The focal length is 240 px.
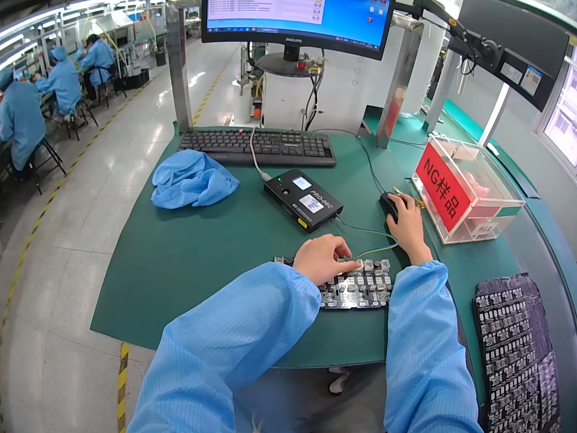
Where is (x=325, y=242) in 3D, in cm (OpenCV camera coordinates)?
(6.2, 4.4, 40.5)

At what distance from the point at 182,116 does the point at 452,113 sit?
56.76 inches

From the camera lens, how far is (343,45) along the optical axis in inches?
17.36

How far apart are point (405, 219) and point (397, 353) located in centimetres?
27.7

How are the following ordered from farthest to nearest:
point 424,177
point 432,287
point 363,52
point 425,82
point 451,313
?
point 425,82, point 424,177, point 363,52, point 432,287, point 451,313

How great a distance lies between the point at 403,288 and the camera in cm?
38.0

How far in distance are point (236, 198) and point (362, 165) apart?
355mm

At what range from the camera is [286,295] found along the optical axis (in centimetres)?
33.8

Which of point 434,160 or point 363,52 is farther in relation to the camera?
point 434,160

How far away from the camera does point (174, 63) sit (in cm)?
49.9

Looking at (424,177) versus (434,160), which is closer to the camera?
(434,160)

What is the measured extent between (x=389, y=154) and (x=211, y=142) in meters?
0.540

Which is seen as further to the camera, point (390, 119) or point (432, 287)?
point (390, 119)

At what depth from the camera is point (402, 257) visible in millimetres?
454

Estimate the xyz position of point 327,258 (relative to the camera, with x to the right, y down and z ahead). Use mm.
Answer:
(64, 68, 390)

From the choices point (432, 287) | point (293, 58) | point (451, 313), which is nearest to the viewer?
point (451, 313)

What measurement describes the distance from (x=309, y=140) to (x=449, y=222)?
438mm

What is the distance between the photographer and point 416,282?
0.382 m

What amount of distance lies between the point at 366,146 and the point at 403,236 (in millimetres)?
361

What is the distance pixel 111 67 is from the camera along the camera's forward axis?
5.932 feet

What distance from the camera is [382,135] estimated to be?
2.255 ft

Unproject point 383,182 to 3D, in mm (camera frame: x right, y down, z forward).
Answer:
(255, -91, 610)

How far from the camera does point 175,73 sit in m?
0.523
